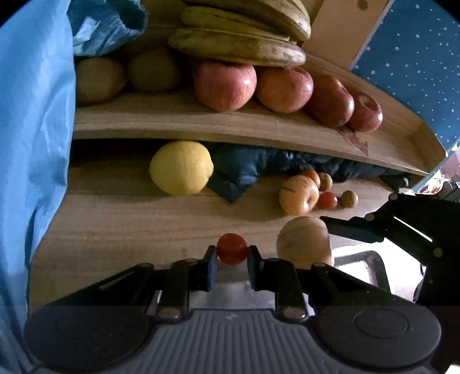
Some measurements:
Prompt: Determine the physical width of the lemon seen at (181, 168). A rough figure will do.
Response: Around 63 millimetres, I'd say.

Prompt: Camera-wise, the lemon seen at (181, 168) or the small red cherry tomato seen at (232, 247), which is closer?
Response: The small red cherry tomato is closest.

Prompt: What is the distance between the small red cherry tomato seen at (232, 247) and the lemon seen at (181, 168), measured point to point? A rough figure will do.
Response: The distance is about 87 millimetres.

